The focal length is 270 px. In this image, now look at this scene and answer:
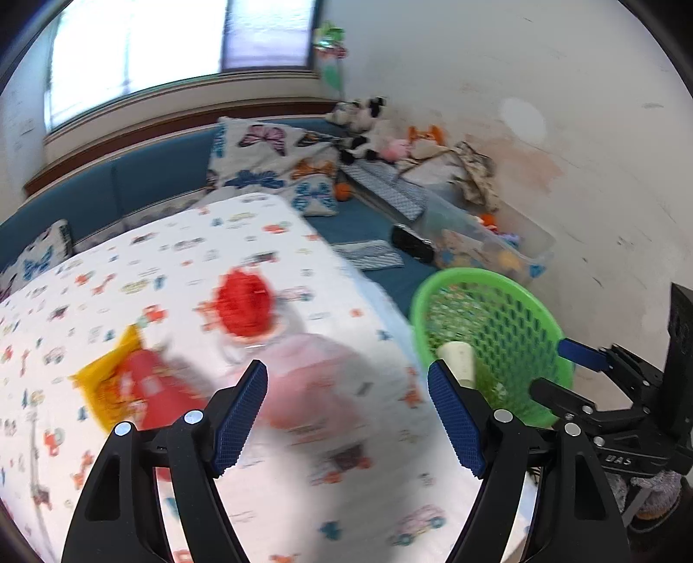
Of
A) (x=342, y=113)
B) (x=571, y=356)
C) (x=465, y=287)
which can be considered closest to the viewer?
(x=571, y=356)

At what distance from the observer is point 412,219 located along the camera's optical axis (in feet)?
3.106

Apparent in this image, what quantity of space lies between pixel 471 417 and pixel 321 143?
1.270 m

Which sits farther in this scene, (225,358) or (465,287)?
(465,287)

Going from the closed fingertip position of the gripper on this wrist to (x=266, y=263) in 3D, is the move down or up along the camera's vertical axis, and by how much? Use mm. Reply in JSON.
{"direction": "up", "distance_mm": 78}

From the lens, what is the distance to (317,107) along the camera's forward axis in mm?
1316

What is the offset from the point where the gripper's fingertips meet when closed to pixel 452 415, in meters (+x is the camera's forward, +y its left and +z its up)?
(-0.044, -0.040, -0.010)

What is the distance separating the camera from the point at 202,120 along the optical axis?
40.59 inches

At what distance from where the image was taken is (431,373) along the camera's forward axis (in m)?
0.113

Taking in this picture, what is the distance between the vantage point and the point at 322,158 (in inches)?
43.90

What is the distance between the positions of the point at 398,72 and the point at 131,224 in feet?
4.760

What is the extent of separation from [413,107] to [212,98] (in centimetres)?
128.6

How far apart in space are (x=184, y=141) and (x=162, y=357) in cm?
106.7

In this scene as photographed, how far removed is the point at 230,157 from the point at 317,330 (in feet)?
3.218

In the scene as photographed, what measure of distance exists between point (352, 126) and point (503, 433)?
141.3cm

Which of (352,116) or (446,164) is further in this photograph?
(352,116)

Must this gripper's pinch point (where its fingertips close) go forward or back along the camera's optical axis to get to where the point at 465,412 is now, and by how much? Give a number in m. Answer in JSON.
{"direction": "back", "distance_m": 0.052}

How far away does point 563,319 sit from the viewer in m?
0.731

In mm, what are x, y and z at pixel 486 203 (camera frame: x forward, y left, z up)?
(835, -511, 332)

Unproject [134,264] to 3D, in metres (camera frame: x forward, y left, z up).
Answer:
(0.331, 0.342, 0.050)

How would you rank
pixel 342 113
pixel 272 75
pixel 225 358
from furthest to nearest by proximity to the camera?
pixel 272 75 → pixel 342 113 → pixel 225 358

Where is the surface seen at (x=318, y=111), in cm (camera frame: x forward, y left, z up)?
(133.4, 16.5, 111.3)

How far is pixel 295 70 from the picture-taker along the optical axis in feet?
4.643

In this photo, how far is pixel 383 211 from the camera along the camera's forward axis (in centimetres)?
111.8

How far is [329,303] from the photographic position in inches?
12.66

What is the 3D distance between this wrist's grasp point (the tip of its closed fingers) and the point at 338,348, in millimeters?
85

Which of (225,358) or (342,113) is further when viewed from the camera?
(342,113)
